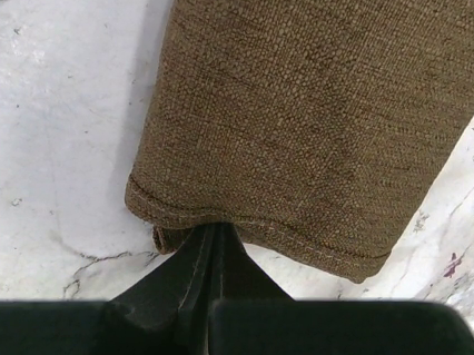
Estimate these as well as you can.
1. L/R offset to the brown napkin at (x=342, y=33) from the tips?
Right: 3.2 centimeters
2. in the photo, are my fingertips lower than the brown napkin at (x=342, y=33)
Yes
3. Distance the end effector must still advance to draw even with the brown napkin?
About 1.1 centimeters
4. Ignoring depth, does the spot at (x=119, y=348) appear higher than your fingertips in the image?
No
